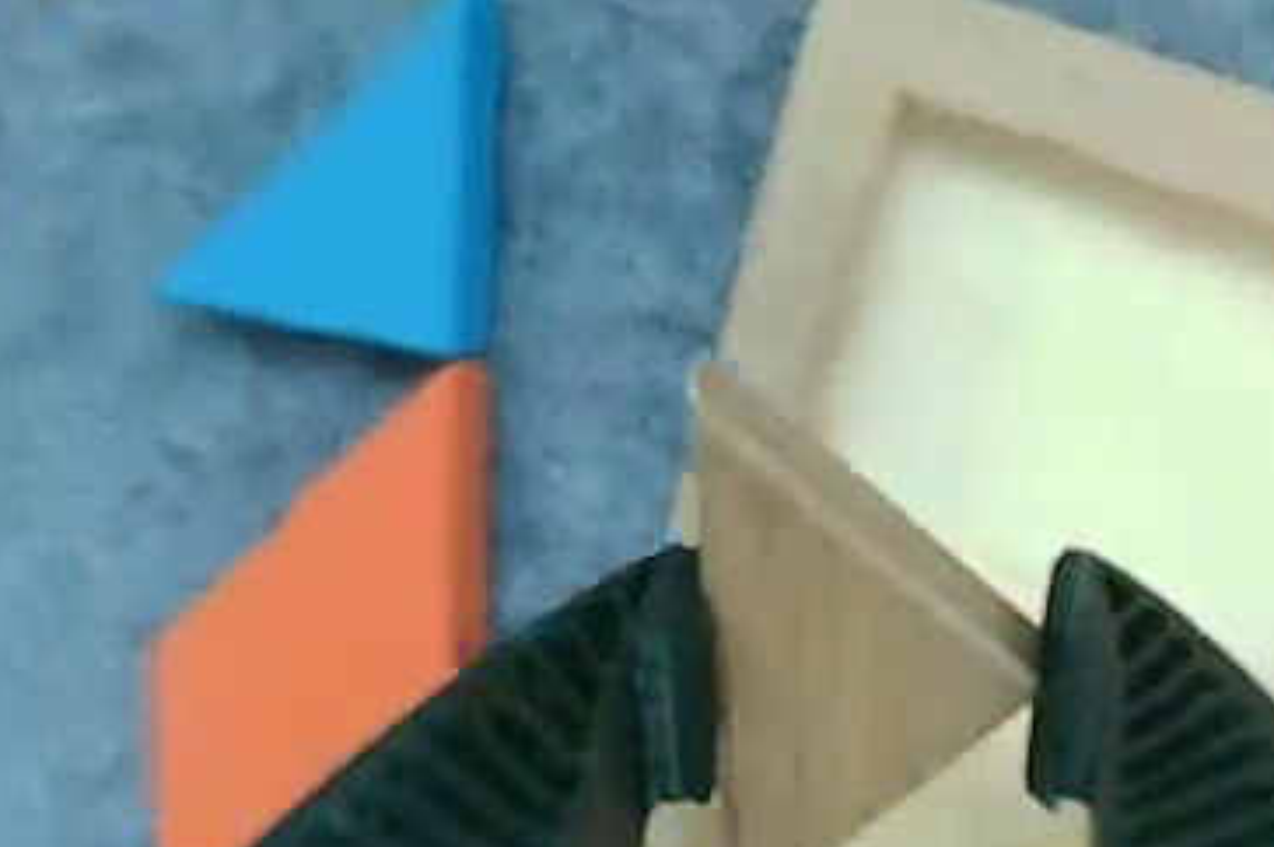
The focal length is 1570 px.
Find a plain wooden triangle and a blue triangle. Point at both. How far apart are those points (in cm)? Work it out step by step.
Plain wooden triangle: at (869, 652), depth ~ 10.9 cm
Blue triangle: at (362, 243), depth ~ 15.0 cm
Difference in the image plane ~ 5.6 cm
Depth difference = 15.0 - 10.9 = 4.1 cm
Total distance = sqrt(difference in the image plane**2 + depth difference**2) = sqrt(5.6**2 + 4.1**2) = 6.9 cm
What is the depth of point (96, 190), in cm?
16.6
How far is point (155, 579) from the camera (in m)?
0.172
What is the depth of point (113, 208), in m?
0.166
